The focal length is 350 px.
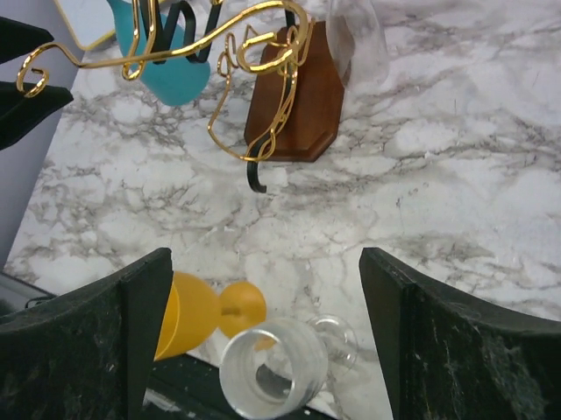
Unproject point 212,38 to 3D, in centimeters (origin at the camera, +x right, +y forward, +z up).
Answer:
(-4.2, 20.9, 10.6)

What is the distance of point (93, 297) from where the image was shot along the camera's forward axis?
91 mm

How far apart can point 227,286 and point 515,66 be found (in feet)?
1.428

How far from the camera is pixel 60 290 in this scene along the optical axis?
0.593m

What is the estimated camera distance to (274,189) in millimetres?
470

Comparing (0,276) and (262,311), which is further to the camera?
(0,276)

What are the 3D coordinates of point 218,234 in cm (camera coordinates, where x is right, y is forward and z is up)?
(-9.0, 48.9, -3.2)

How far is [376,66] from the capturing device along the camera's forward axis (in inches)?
17.42

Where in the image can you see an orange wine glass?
(195, 316)

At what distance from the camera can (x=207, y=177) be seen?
52.2 cm

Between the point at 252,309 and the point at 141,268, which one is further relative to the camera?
the point at 252,309

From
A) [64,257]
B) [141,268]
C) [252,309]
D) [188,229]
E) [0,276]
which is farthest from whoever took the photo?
[0,276]

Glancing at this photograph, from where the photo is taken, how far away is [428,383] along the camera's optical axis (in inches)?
3.34

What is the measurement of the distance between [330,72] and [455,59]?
153 millimetres

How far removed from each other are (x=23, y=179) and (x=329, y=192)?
25.73 inches

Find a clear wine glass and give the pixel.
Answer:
(280, 372)

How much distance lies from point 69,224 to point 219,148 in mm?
330

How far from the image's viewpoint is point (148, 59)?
0.726 feet

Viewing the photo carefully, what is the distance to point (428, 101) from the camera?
415 millimetres
